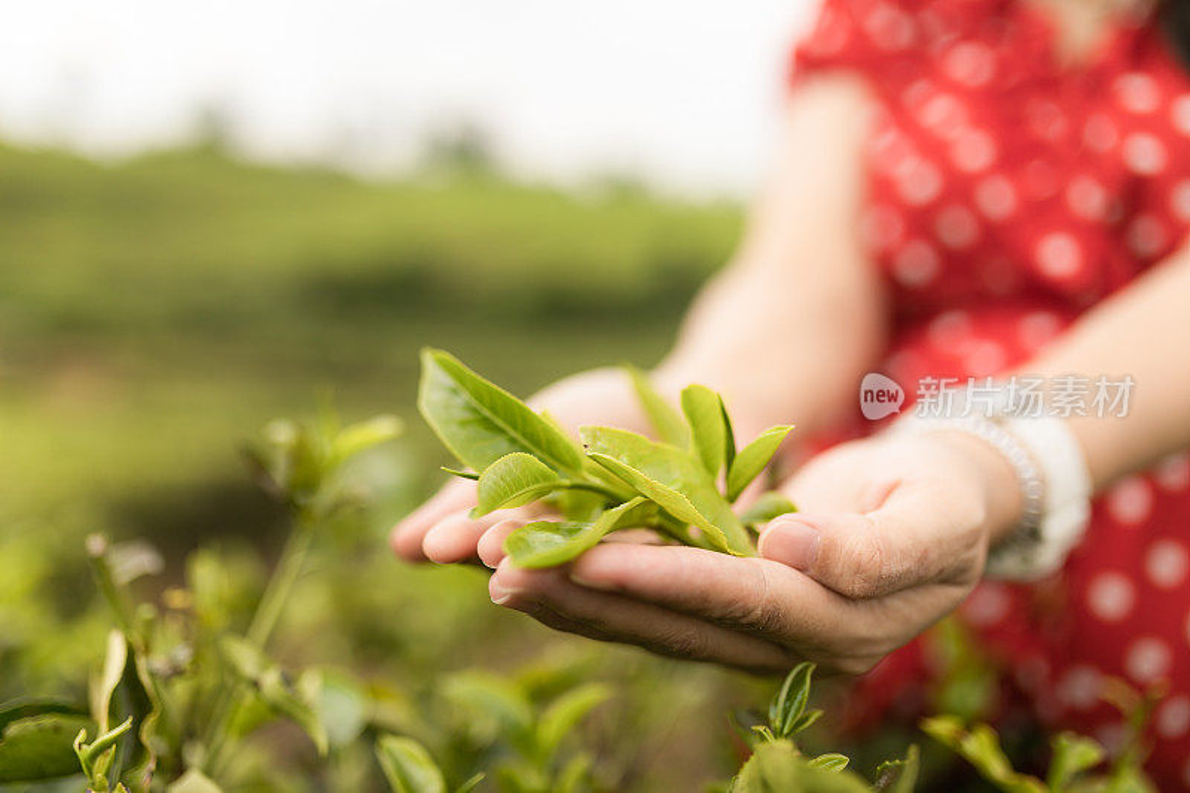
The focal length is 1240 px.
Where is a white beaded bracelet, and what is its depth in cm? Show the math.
Pixel: (1039, 488)
Edges: (997, 415), (1061, 566)
Size in pixels = sqrt((1061 - 997)^2 + (566 - 415)^2) = 164 px
Physical size: about 5.4 cm
Distance = focal length * physical size / size in pixels = 1240 * 5.4 / 164 = 40.8 cm
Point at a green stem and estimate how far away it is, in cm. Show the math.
Pixel: (259, 631)
Edges: (203, 768), (310, 515)
Size in pixels = sqrt((310 - 203)^2 + (768 - 515)^2) = 275 px
Physical size: about 8.7 cm
Distance = focal length * physical size / size in pixels = 1240 * 8.7 / 275 = 39.2 cm
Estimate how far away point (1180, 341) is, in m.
0.416
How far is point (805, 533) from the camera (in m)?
0.308
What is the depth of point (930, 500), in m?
0.345
